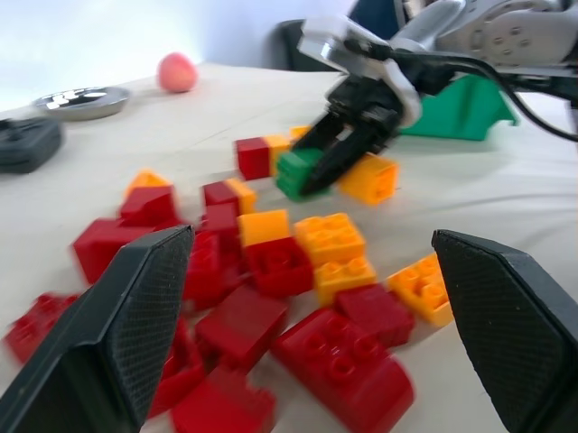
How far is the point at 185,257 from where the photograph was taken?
9.7cm

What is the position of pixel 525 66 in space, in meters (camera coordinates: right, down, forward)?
(0.175, -0.112, 0.260)

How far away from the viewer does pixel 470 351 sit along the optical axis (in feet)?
0.275

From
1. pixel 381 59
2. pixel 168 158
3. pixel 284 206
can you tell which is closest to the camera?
pixel 381 59

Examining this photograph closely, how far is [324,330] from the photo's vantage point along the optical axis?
0.168 meters

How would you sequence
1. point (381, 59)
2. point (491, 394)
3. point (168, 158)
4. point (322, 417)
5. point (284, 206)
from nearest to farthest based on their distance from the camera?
point (491, 394), point (322, 417), point (381, 59), point (284, 206), point (168, 158)

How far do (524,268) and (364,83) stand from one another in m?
0.240

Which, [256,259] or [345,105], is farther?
[345,105]

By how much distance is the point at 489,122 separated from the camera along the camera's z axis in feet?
1.352

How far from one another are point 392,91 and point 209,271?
187 mm

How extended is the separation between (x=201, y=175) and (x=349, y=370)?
0.885 feet

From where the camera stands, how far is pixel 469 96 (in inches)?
15.81

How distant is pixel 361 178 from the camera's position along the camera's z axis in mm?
295

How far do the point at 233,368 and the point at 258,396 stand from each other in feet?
0.071

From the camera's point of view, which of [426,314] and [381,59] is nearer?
[426,314]

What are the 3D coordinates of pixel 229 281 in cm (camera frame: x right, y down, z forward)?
(-3.3, 3.7, 20.6)

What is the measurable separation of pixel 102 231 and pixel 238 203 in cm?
9.1

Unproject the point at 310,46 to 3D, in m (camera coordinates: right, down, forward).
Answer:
(0.016, -0.123, 0.255)

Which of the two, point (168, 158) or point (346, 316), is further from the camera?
point (168, 158)

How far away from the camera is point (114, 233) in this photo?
21.9 centimetres

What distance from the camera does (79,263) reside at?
215 millimetres

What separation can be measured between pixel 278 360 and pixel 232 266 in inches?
2.62

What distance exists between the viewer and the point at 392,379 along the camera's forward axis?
0.150m
